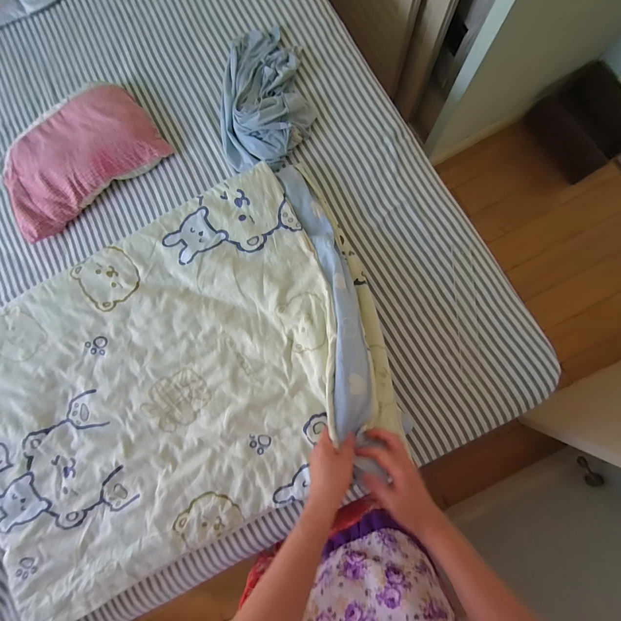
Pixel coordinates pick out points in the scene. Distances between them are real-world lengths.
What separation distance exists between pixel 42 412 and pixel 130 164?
587mm

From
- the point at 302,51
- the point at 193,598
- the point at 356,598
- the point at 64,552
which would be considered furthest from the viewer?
the point at 193,598

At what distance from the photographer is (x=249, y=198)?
62.2cm

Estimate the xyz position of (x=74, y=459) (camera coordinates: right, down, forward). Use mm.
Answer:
(-499, 314, 613)

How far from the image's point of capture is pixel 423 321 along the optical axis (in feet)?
2.07

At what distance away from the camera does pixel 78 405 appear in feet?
2.04

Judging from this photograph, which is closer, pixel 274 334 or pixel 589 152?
pixel 274 334

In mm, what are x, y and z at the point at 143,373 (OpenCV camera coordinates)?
(-357, 134, 620)

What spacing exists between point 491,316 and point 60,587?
1.04 metres

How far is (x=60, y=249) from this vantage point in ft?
2.38

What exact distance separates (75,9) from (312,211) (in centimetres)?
93.1

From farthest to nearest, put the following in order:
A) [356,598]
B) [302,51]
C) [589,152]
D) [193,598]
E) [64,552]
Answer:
[193,598], [589,152], [302,51], [64,552], [356,598]

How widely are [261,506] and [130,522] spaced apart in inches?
10.67

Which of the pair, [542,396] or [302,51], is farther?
[302,51]

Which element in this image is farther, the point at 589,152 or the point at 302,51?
the point at 589,152

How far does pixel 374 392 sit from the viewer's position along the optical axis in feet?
1.64

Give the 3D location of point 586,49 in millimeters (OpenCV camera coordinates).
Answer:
(879, -833, 923)

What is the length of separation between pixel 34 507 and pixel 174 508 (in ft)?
1.00

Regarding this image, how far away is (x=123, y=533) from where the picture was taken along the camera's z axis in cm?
58.3

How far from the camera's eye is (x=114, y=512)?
592 mm

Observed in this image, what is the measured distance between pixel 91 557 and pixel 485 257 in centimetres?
103.2

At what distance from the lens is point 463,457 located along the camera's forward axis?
1.10 metres

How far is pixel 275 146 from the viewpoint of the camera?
0.66m
